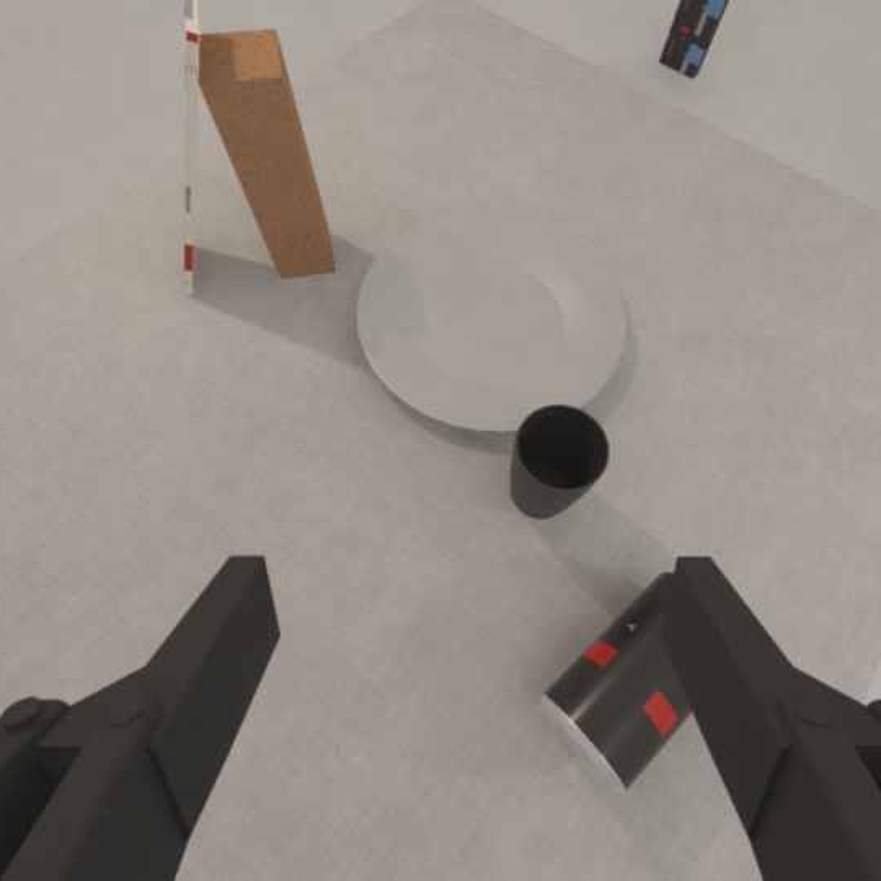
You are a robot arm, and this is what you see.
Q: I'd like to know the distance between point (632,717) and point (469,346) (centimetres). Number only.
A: 30.0
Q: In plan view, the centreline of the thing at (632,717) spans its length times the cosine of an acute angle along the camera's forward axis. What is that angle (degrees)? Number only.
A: 52
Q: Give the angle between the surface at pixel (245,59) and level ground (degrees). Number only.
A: 0
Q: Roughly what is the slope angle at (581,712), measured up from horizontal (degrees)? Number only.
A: 30
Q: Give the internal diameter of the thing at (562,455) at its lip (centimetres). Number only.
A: 5.7
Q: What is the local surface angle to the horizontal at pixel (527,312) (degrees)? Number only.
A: 0
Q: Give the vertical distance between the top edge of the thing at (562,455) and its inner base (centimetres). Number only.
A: 8.0
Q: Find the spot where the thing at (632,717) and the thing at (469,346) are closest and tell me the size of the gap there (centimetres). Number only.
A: 13.5
